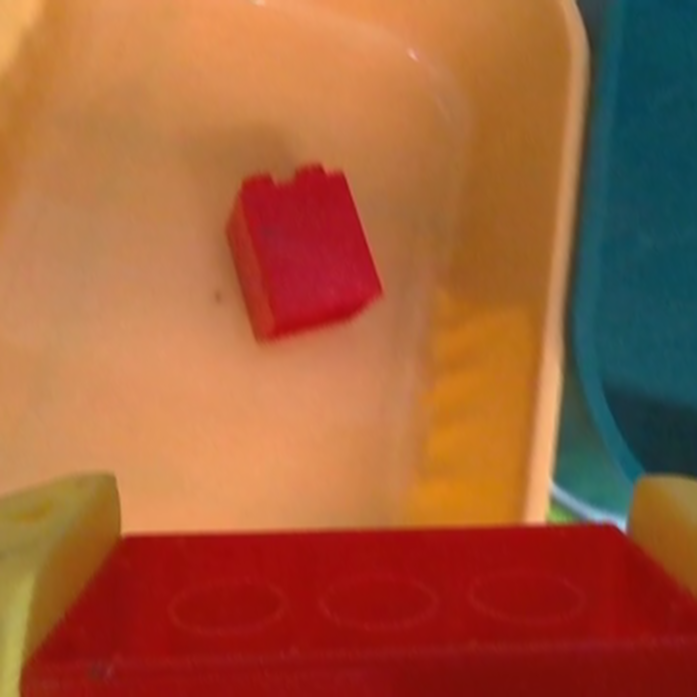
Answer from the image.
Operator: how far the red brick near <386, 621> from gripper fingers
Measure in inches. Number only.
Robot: 1.2
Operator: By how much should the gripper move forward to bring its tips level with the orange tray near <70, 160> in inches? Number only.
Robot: 5.9
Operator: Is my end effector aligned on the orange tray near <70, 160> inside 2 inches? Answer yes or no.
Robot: No.
